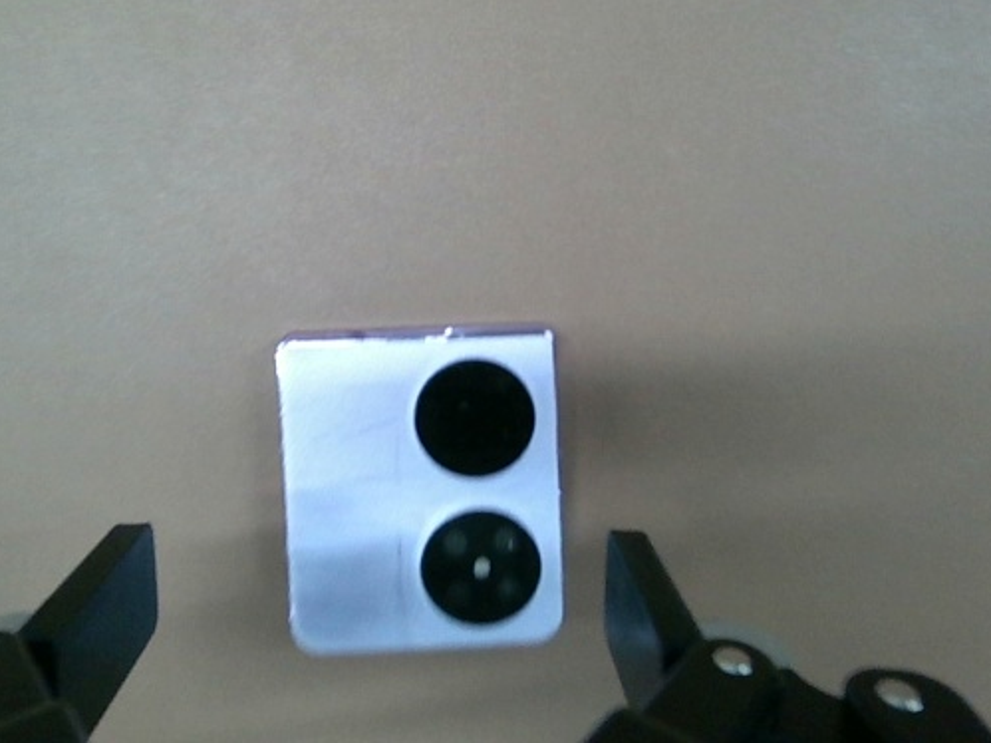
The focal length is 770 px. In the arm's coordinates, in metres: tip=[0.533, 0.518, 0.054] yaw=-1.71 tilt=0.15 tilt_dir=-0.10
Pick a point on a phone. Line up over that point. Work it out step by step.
Phone: at (420, 487)
Spot straight below the gripper: (397, 495)
Error right in the picture: about 0.006 m
Error up in the picture: about 0.002 m
Picture right, in the arm's axes = (cos(yaw), sin(yaw)) = (cos(-1.71), sin(-1.71)) = (-0.139, -0.990)
Picture up, in the arm's axes = (-sin(yaw), cos(yaw)) = (0.990, -0.139)
Move = error right * picture right + error up * picture up = 0.006 * (-0.139, -0.990) + 0.002 * (0.990, -0.139) = (0.001, -0.006) m
New position = tip + move = (0.533, 0.518) + (0.001, -0.006) = (0.534, 0.512) m
Length of the move = sqrt(0.001^2 + (-0.006)^2) = 0.006 m
Lined up already (within 0.02 m)? 0.006 < 0.02, so yes
